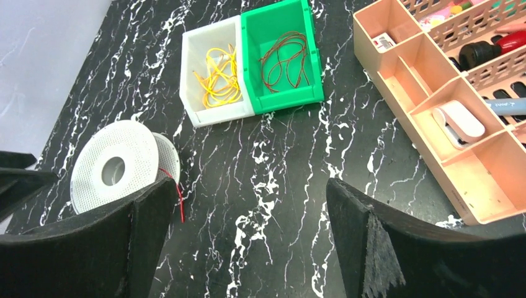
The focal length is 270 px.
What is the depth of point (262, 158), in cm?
47.2
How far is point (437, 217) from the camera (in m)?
0.364
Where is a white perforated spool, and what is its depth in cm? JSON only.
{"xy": [123, 141], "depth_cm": 49.7}
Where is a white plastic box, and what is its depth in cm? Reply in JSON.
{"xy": [219, 34], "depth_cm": 51.6}
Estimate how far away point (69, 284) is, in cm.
6.7
